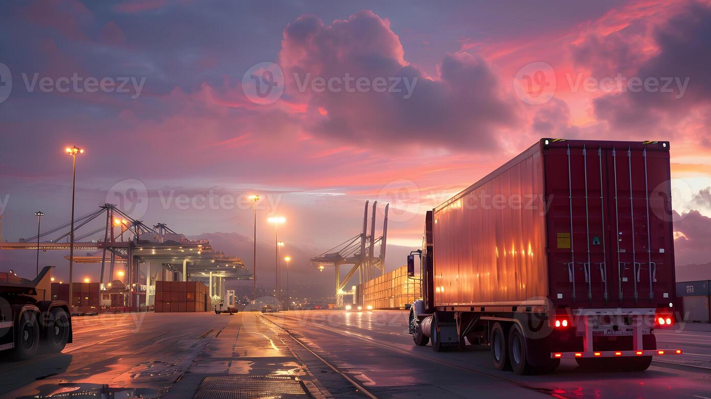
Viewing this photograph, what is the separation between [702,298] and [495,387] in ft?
139

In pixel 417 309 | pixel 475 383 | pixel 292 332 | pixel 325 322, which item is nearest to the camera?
pixel 475 383

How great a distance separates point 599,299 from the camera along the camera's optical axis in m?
12.9

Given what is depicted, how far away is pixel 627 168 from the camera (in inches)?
531

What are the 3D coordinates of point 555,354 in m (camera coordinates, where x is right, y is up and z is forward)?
(3.79, -2.93, 12.96)

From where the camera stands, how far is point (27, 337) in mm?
18708

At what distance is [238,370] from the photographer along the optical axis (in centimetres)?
1543

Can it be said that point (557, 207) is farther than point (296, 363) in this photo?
No

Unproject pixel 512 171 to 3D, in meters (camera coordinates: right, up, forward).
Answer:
(3.27, 0.58, 14.34)

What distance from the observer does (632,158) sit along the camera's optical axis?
13.6 meters

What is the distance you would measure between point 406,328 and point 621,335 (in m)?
26.3

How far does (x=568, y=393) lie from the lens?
11191 millimetres

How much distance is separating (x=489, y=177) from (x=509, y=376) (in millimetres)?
4495

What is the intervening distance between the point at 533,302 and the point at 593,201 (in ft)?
7.42

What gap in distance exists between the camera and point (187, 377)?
1410 centimetres

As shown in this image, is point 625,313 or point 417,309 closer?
point 625,313

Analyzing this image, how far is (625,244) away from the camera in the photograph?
13.2 meters

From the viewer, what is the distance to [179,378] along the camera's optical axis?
45.5ft

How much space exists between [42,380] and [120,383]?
6.18 ft

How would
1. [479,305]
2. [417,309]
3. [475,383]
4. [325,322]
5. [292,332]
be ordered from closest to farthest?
[475,383], [479,305], [417,309], [292,332], [325,322]

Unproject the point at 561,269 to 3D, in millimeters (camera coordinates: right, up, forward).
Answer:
(3827, -1300, 12739)

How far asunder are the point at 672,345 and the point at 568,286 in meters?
10.9

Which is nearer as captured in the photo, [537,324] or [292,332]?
[537,324]
